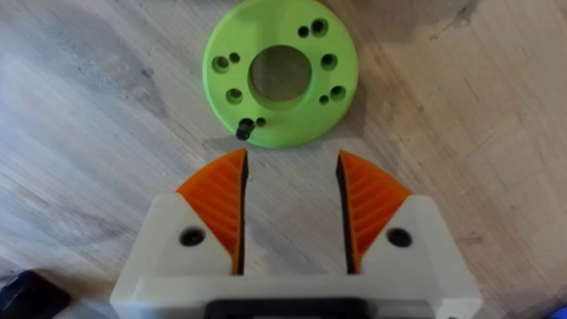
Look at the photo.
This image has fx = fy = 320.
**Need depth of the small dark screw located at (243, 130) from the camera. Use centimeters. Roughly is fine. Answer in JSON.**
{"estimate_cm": 19}

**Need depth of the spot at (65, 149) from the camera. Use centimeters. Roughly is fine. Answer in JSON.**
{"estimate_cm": 22}

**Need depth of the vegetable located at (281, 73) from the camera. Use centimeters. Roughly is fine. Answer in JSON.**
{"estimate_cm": 20}

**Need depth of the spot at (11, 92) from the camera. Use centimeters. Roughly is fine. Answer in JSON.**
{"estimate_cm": 20}

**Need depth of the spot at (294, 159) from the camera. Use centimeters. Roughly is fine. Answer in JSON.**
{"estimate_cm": 23}

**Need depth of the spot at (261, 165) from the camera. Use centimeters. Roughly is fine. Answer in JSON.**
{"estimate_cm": 23}

